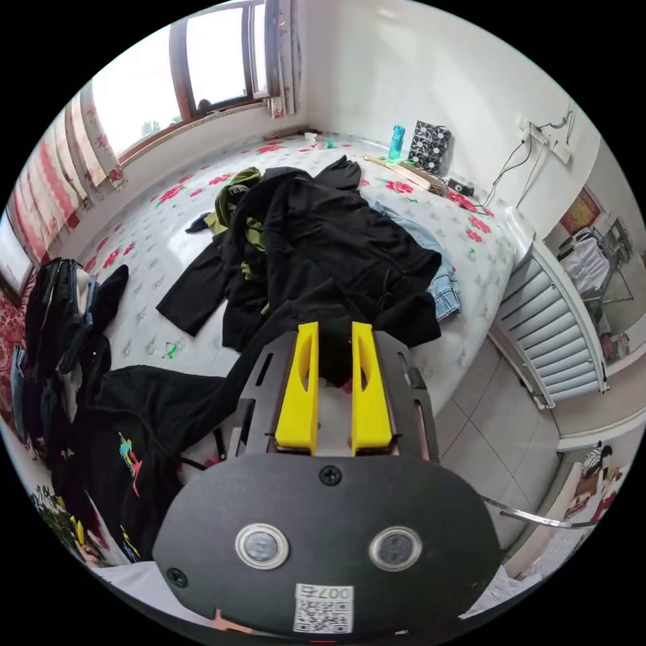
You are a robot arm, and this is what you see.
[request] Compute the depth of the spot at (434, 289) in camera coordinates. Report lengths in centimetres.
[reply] 42.8 cm
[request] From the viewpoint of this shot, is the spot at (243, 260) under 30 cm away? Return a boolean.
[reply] False
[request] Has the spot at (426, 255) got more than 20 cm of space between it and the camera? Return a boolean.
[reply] True
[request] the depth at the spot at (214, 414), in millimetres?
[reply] 321 mm
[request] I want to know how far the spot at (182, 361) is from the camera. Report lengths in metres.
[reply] 0.416 m
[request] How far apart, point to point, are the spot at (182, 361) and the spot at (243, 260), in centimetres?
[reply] 31.9 cm
